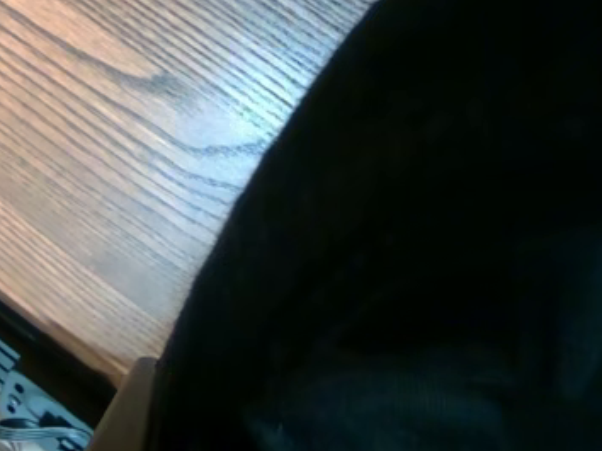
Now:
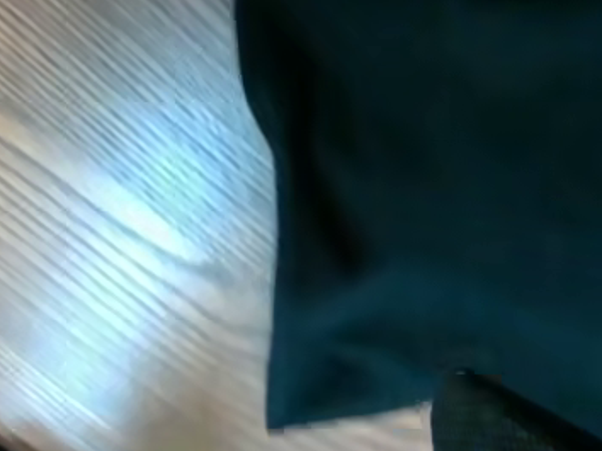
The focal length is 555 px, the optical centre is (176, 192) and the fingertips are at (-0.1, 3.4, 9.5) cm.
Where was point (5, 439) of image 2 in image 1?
[39, 320]
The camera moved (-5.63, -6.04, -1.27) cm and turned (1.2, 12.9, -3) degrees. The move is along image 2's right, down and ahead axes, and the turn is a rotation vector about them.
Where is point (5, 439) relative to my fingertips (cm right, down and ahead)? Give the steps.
Match in image 1: (39, 320)
Lens distortion: small
Corrected for the turn = (39, 320) rotated by (-1.2, -12.9, 3) degrees = (-113, 333)
Shift in x = -113 - 5 = -118 px
Pixels from centre = -113 - 176 = -289 px
Depth = (focal length × move right - pixels from centre × move ahead) / shift = (555 × (-5.63) - (-289) × (-1.27)) / (-118) = (-3124.65 - 367.03) / (-118) = -3491.68 / (-118) = 29.6 cm
Right of the camera = (x - centre x) × depth / focal length = (5 - 176) × 29.6 / 555 = -9.1 cm
Down from the camera = (y - centre y) × depth / focal length = (439 - 192) × 29.6 / 555 = 13.2 cm
Offset = (right, down, depth) - fingertips = (-9.1, 13.2, 29.6) - (-0.1, 3.4, 9.5) = (-9.0, 9.8, 20.1) cm
Would closing now pinch that exact spot? no
